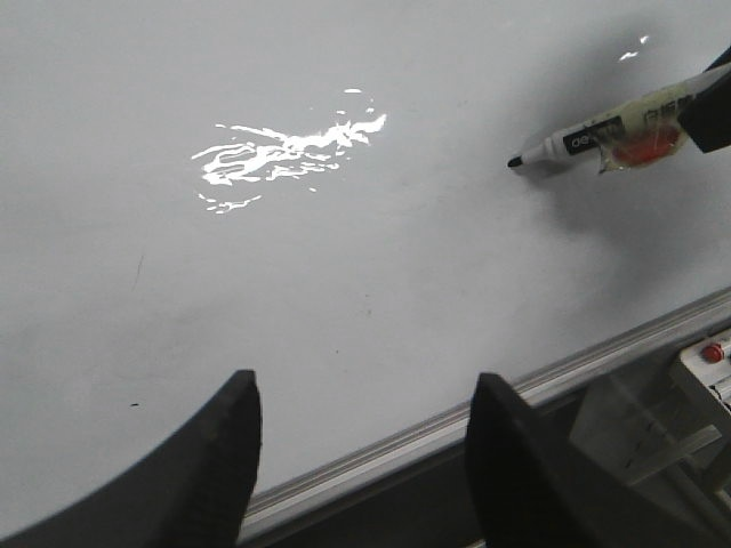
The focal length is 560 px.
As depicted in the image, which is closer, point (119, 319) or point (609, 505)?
point (609, 505)

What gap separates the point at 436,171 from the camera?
0.957ft

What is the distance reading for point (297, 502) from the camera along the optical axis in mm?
288

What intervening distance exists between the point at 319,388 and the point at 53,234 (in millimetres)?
141

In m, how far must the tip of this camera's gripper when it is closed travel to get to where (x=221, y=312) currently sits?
0.16

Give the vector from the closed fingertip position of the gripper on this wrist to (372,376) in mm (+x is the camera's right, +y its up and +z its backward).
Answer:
(4, -33, -180)

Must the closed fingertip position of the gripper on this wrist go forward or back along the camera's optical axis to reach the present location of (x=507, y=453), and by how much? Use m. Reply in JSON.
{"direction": "back", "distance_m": 0.026}

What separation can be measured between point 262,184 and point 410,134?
0.260 feet

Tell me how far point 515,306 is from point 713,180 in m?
0.15

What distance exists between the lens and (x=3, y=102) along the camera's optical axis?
22.8cm

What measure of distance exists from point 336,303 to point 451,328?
68mm

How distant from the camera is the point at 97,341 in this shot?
250mm

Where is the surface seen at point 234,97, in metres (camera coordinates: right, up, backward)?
(-0.060, 0.070, -0.256)

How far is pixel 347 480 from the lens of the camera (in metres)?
0.30

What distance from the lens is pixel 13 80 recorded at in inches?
8.99

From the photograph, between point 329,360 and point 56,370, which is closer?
point 56,370

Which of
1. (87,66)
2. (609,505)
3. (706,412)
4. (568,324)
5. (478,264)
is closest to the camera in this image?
(609,505)

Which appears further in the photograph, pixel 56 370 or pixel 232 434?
pixel 56 370

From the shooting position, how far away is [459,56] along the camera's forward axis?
28.7cm

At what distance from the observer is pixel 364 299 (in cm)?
28.8

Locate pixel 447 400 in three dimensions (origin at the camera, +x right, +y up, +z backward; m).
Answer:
(0.045, -0.083, -0.315)

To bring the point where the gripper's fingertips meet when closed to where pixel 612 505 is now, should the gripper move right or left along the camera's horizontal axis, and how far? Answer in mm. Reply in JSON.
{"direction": "right", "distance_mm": 31}

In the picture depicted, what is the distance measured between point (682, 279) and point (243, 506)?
338 mm

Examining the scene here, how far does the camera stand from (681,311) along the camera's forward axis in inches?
14.11

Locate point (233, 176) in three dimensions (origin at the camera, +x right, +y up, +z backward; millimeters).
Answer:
(-61, 35, -260)

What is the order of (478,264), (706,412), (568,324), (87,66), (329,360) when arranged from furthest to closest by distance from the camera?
(706,412)
(568,324)
(478,264)
(329,360)
(87,66)
